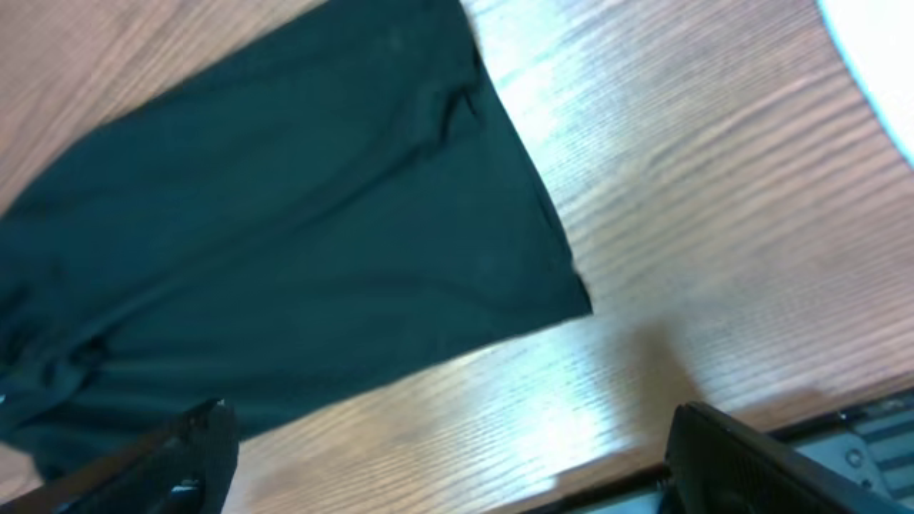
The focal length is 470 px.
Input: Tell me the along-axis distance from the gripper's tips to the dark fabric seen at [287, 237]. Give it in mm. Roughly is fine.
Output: The dark fabric seen at [287, 237]: 262mm.
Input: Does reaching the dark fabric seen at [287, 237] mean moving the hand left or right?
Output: Left!
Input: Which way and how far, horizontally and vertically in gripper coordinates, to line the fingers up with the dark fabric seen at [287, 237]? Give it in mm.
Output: Shift 131mm left and 67mm down.
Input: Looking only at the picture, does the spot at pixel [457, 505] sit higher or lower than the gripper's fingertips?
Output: The spot at pixel [457, 505] is lower in the picture.
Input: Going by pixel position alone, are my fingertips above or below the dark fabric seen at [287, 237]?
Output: The fingertips appear below the dark fabric seen at [287, 237] in the shot.
